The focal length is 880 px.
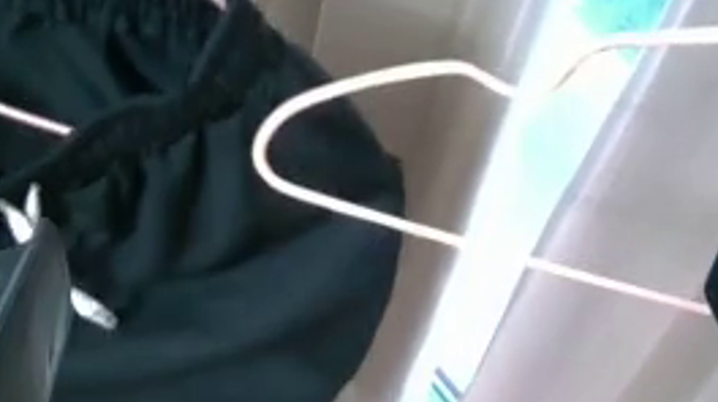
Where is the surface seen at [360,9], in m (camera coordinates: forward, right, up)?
(0.846, 0.001, 0.177)

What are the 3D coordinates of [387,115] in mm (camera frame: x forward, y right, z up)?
(909, 28, 85)

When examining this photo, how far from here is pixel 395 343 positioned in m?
0.997

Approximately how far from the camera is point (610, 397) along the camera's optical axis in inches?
30.80

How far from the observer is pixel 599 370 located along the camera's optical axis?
0.776 meters

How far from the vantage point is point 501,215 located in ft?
2.578

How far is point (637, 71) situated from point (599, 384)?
0.320 meters

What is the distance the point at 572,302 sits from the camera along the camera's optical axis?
736mm

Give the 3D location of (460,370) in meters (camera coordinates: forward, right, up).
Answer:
(0.948, 0.111, -0.185)

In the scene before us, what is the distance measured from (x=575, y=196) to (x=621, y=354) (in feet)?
0.587

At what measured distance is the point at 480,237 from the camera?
0.807m

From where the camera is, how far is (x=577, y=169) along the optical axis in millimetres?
655

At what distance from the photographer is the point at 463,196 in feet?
2.640

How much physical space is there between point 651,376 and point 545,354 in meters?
0.109

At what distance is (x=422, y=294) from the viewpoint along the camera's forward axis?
0.914m
